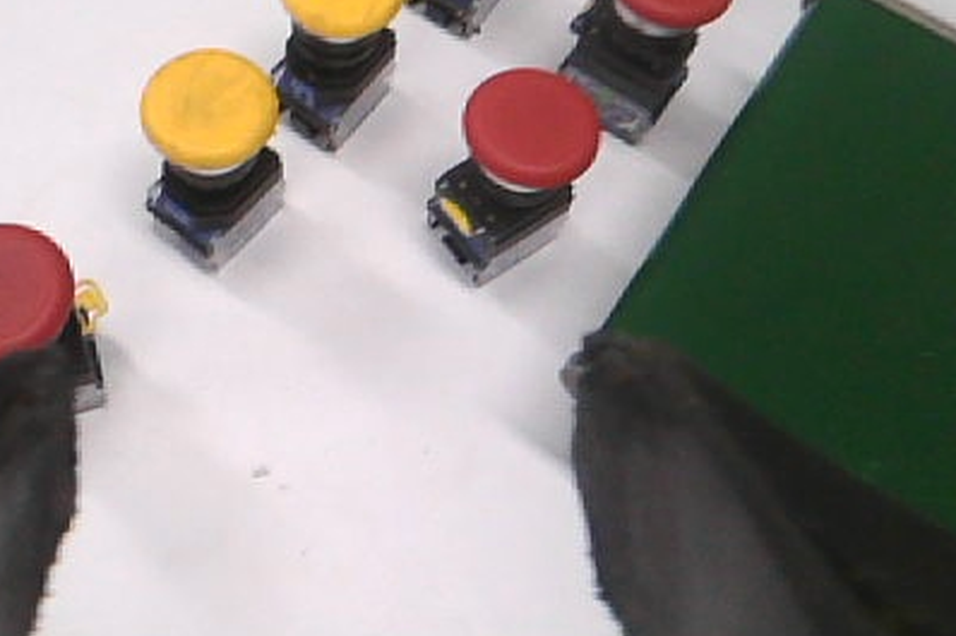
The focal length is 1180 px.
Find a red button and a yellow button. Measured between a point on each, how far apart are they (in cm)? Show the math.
Red button: at (529, 123), depth ~ 32.7 cm
Yellow button: at (210, 104), depth ~ 32.5 cm
Difference across the image ~ 8.8 cm
Depth difference = 32.7 - 32.5 = 0.2 cm
Distance = sqrt(difference across the image**2 + depth difference**2) = sqrt(8.8**2 + 0.2**2) = 8.8 cm
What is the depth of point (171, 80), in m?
0.328
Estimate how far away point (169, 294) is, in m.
0.376
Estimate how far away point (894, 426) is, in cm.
29.7
